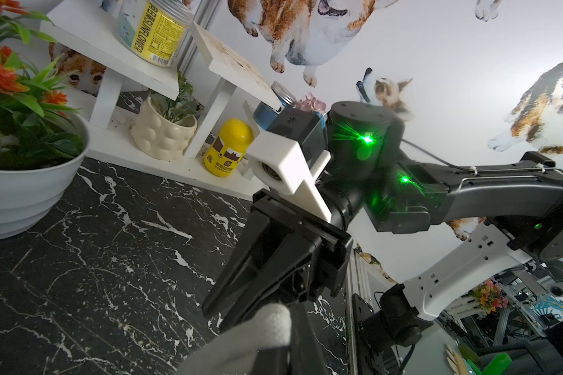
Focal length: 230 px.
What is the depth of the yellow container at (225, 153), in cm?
49.8
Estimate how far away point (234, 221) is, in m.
0.494
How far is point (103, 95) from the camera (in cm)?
37.7
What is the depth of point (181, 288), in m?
0.328
